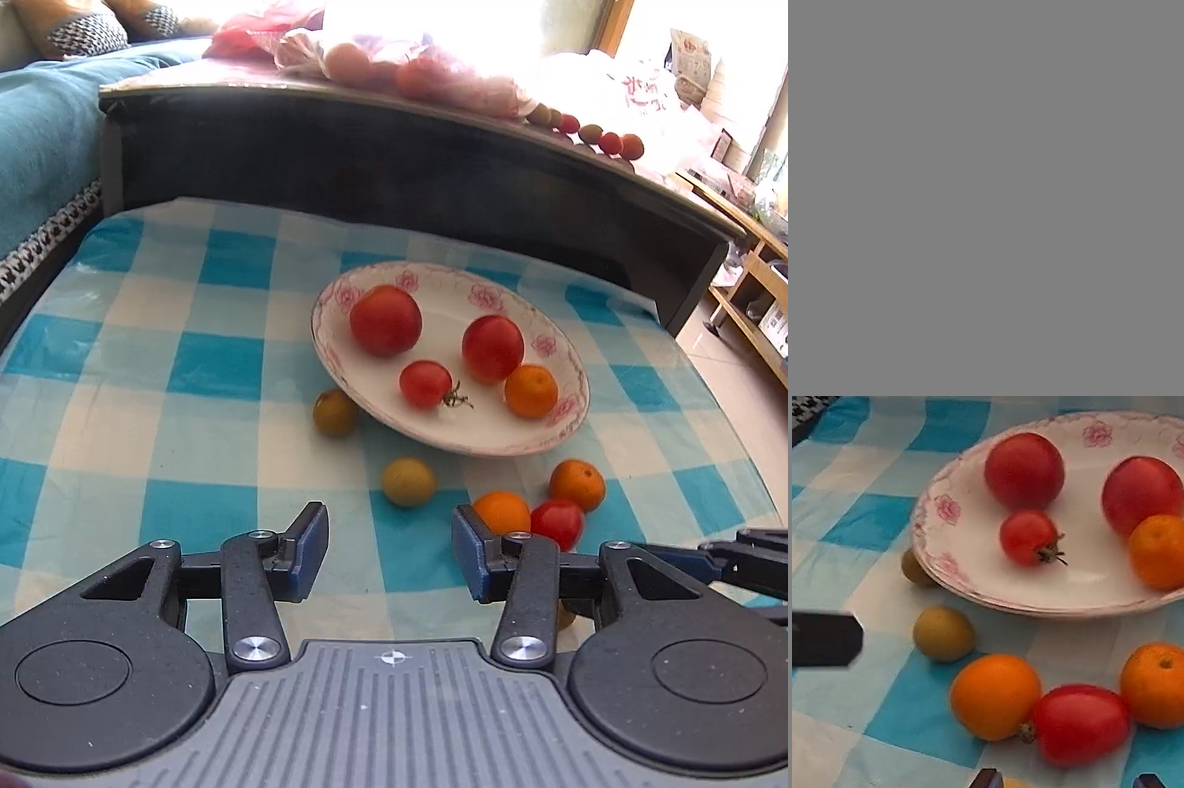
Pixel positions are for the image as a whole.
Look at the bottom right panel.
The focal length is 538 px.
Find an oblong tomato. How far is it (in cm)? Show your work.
Pixel: (1081, 724)
Opposite edges: (1035, 738), (1128, 707)
Apparent size = sqrt((1128 - 1035)^2 + (738 - 707)^2) = 98 px
True size: about 3.5 cm
Distance = focal length * true size / apparent size = 538 * 3.5 / 98 = 19.2 cm
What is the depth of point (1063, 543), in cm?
27.6
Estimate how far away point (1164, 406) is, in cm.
34.0
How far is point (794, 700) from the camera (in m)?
0.23
